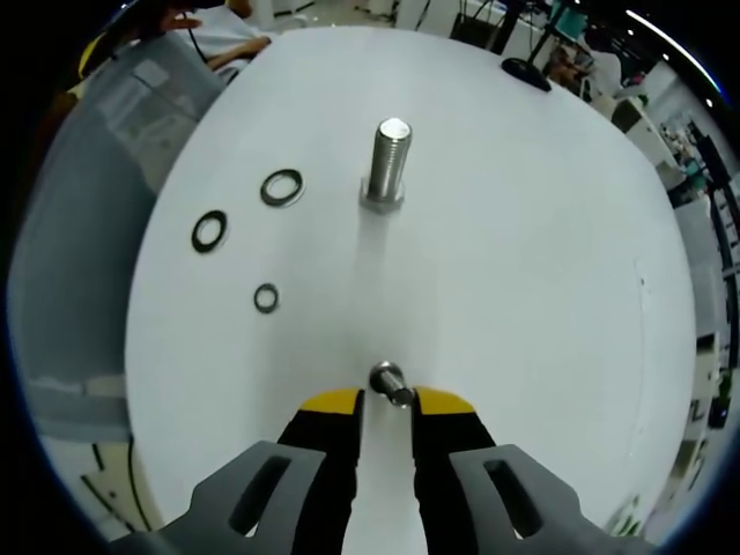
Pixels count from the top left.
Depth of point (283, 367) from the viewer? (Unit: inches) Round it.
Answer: around 5 in
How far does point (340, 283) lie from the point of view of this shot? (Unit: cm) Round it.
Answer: around 15 cm
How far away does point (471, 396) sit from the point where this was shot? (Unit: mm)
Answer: around 142 mm
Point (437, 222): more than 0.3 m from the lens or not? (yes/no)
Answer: no
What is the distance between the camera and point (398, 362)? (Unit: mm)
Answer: around 144 mm
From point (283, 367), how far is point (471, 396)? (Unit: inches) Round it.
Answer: around 5 in
